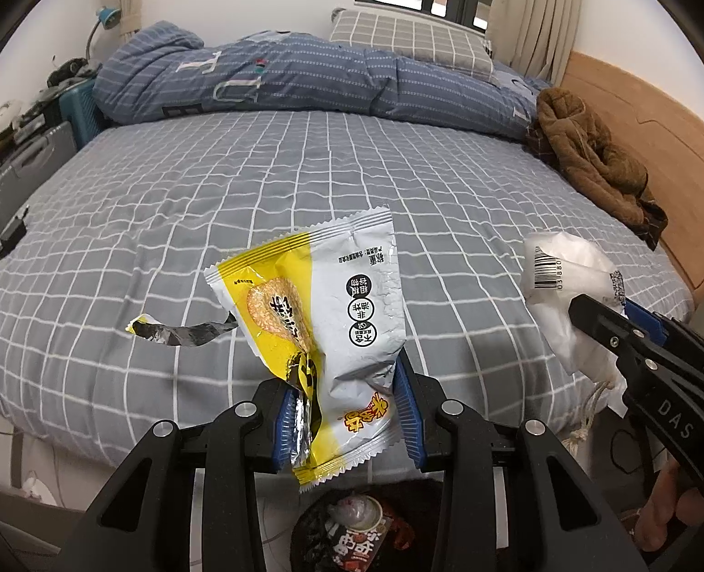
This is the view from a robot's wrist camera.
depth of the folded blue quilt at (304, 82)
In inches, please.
around 24.7in
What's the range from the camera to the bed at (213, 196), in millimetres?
around 336mm
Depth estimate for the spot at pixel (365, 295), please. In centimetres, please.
around 10.5cm
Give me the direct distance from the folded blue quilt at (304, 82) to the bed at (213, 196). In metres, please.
around 0.537m
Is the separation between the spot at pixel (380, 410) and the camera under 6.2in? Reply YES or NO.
YES
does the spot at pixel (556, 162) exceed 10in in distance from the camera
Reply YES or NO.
YES
